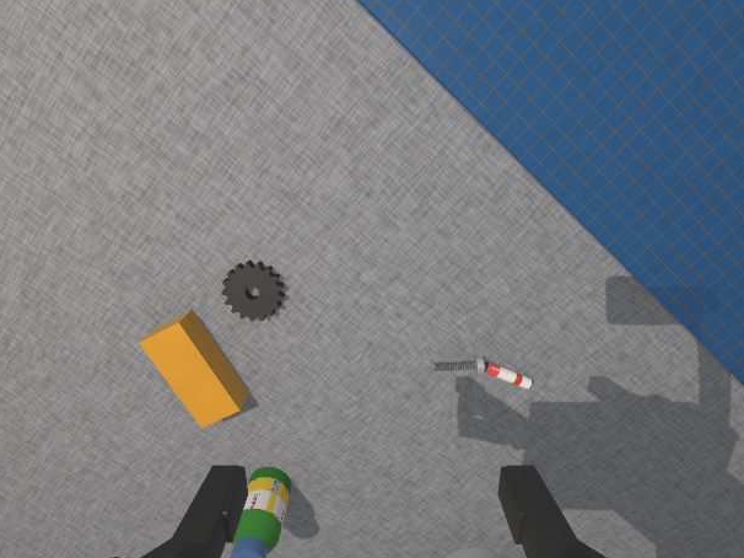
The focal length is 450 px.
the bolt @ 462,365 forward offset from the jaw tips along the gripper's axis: 24cm
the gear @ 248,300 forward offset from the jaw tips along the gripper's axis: 25cm
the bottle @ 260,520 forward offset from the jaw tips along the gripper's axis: 19cm
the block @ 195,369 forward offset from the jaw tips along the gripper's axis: 23cm
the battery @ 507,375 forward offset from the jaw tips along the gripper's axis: 24cm
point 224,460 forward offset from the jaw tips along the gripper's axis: 25cm
